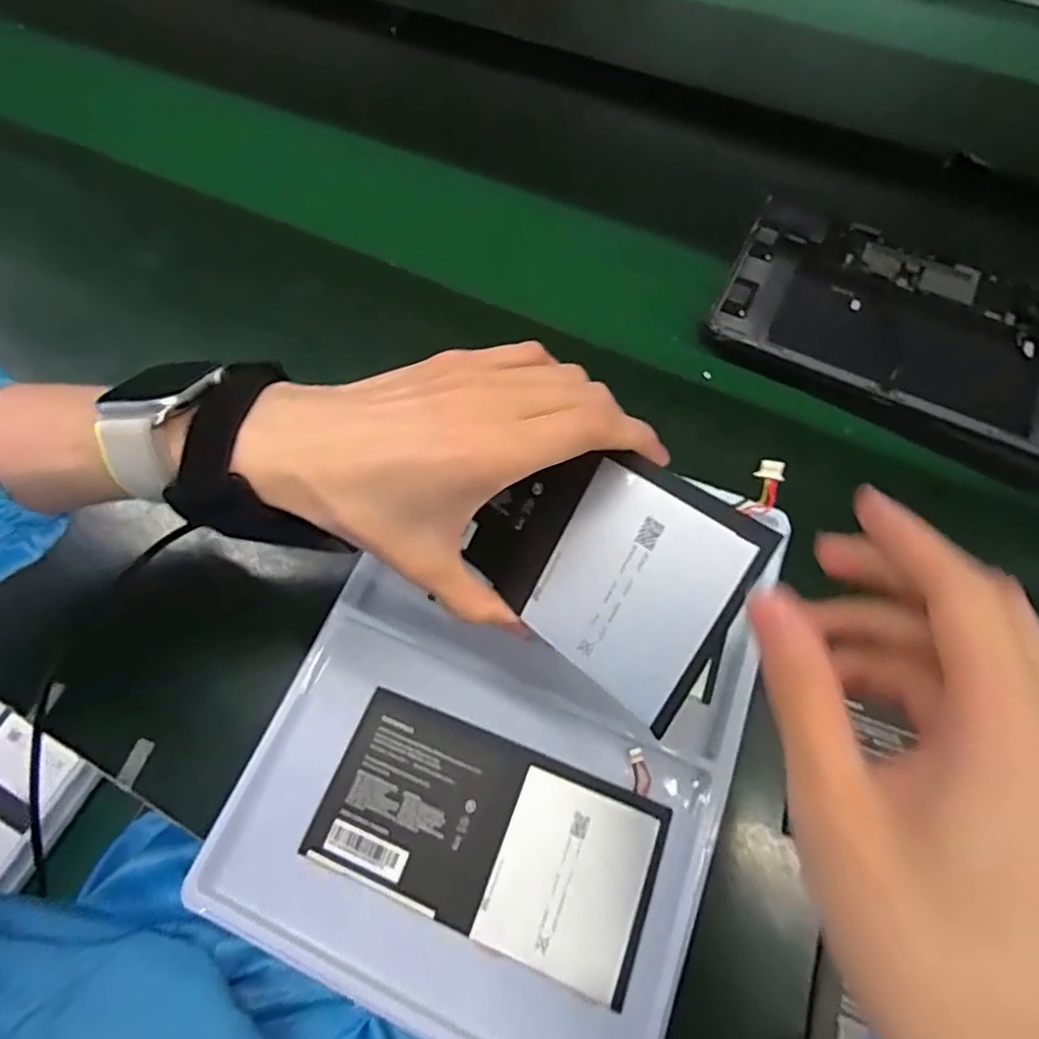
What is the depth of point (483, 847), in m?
0.33
